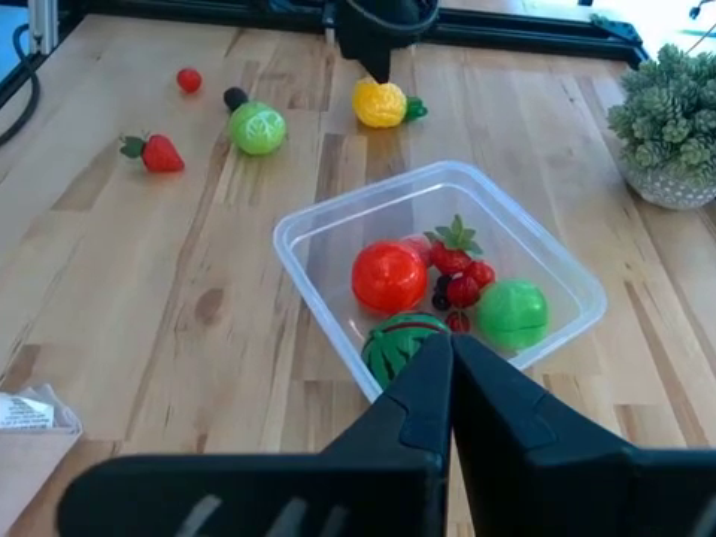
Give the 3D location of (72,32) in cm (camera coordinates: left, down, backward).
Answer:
(37.7, -31.4, -67.4)

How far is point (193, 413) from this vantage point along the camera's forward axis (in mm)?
326

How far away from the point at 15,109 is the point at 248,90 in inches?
9.54

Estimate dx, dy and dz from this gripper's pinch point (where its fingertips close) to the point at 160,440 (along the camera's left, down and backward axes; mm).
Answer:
(144, 89, -206)

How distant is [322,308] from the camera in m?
0.298

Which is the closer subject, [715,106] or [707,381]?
[707,381]

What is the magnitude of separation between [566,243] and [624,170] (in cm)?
12.9

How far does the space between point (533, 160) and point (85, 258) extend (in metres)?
0.451

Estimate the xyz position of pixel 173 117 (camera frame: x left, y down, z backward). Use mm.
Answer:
(202, -167, -553)

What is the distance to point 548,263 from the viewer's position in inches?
13.57

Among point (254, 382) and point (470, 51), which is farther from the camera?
point (470, 51)

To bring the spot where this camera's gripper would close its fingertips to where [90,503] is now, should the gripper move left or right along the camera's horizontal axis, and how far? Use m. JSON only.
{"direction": "left", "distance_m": 0.041}

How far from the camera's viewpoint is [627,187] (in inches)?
20.07

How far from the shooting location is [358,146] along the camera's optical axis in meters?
0.533

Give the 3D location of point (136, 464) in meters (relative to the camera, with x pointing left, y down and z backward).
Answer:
(0.016, 0.014, -0.036)

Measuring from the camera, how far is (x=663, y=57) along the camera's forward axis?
16.81 inches

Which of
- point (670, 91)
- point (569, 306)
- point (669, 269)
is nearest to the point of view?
point (569, 306)

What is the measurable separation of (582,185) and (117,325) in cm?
46.3

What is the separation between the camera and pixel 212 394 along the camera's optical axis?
1.101 ft

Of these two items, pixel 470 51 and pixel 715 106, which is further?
pixel 470 51

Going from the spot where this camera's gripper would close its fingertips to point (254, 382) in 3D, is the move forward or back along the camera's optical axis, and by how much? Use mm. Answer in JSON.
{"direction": "forward", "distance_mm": 235}

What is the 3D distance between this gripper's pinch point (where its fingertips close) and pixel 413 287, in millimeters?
246

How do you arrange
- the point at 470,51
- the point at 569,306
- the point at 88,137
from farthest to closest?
the point at 470,51, the point at 88,137, the point at 569,306

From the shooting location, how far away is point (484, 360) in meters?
0.086

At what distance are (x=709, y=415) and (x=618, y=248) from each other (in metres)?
0.171

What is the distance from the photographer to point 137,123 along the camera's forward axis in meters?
0.542

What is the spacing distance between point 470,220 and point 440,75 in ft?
1.043
